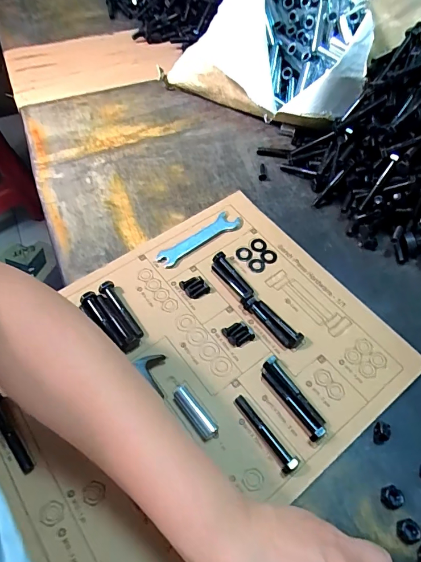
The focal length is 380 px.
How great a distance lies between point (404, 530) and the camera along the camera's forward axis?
12.24 inches

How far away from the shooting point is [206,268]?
1.457 ft

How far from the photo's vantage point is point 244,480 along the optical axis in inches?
12.79

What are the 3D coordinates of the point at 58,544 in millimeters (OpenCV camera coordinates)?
(-118, 204, 297)

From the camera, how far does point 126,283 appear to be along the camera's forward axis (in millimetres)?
425

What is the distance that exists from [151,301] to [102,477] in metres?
0.174

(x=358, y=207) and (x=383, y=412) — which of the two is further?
(x=358, y=207)

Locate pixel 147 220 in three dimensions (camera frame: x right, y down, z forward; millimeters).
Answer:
(-80, -76, 481)

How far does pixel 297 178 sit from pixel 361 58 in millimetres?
157

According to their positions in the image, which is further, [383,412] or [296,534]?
[383,412]

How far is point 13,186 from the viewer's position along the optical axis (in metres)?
1.313

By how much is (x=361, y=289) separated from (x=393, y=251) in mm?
74

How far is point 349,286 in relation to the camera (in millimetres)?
442

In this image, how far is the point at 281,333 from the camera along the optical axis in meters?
0.396

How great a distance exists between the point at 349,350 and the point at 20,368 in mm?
304

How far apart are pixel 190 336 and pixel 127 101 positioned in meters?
0.416

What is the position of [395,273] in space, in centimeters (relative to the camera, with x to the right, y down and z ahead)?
(22.0, -0.9, 45.3)

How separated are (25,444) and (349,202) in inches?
17.41

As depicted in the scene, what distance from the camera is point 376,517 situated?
31.8 centimetres

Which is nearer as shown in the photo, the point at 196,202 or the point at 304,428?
the point at 304,428

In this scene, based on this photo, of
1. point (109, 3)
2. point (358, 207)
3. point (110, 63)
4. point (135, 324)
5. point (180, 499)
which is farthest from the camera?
point (109, 3)

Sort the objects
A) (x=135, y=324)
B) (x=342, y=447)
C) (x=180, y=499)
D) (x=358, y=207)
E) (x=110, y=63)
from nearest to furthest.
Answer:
(x=180, y=499) → (x=342, y=447) → (x=135, y=324) → (x=358, y=207) → (x=110, y=63)

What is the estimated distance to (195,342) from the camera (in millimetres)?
396
